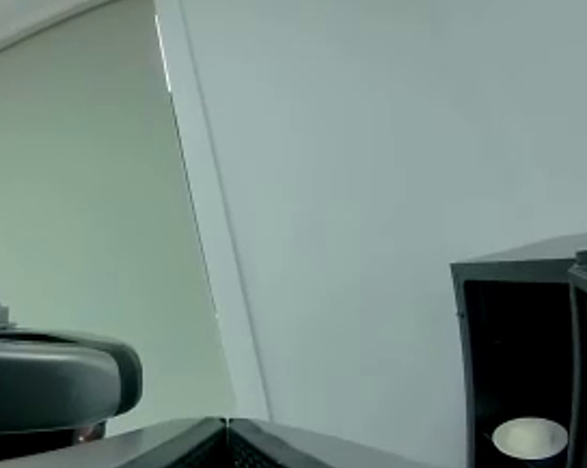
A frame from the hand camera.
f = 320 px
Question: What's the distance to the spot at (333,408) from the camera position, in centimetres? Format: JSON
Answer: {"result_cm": 95.8}

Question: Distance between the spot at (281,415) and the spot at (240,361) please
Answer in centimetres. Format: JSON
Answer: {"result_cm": 22.3}

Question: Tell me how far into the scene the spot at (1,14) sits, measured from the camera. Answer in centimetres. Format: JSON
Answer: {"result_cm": 108.1}

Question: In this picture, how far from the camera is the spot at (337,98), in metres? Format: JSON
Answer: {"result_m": 1.063}

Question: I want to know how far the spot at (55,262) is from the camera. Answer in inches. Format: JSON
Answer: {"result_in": 40.9}

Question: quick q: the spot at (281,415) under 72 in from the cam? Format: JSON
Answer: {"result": true}

